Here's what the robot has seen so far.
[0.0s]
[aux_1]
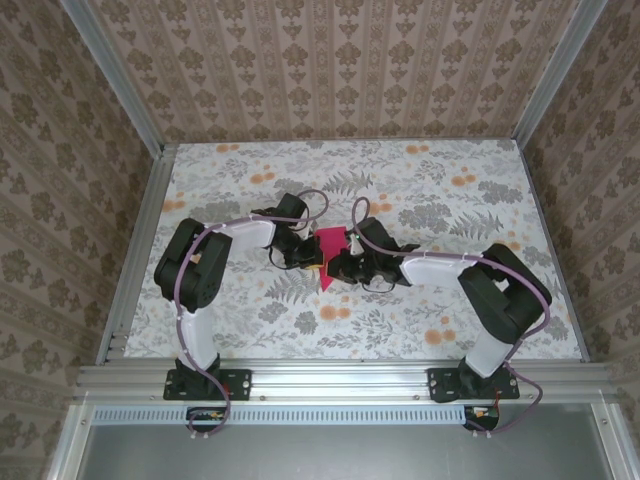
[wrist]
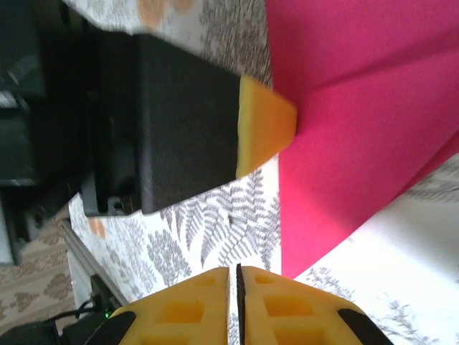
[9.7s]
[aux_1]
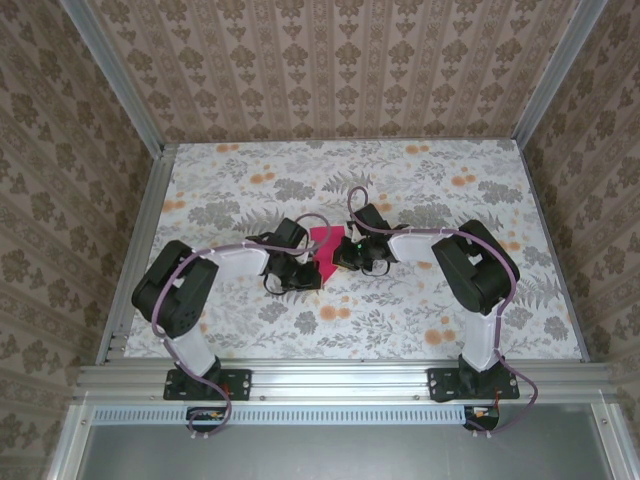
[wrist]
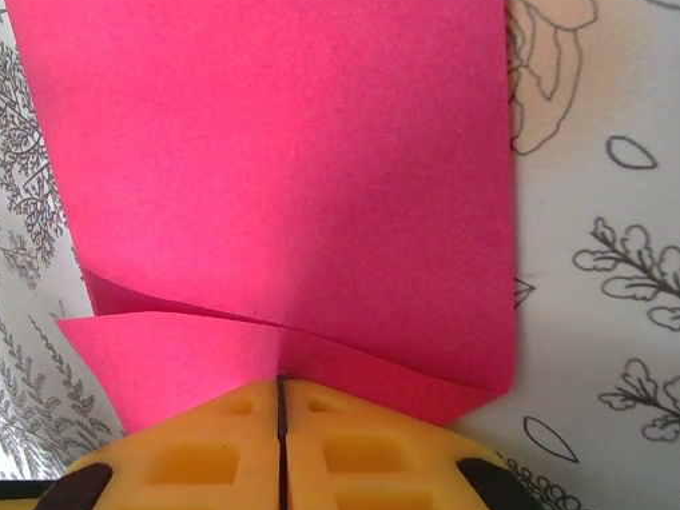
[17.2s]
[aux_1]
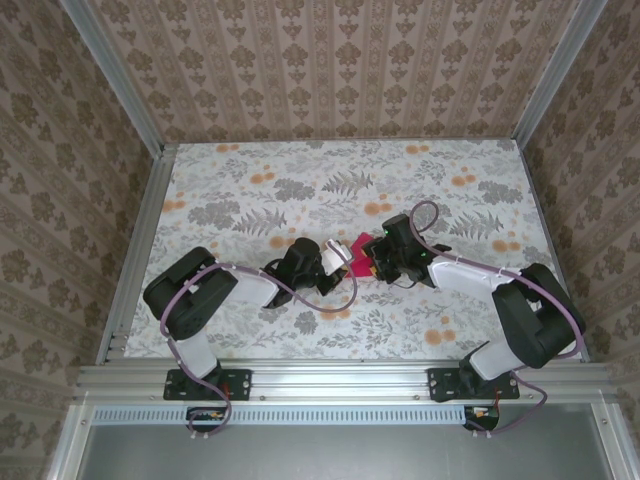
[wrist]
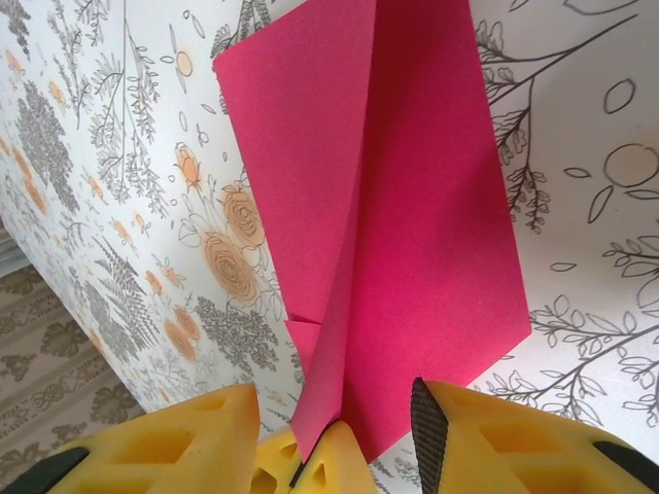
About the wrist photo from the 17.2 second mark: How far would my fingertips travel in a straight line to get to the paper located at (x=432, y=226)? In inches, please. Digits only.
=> 1.9
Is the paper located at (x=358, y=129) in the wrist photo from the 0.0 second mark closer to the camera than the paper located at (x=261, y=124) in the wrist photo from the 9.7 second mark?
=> no
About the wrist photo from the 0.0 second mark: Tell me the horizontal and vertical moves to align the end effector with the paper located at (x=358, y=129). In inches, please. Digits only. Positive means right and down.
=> 1.8, -1.7
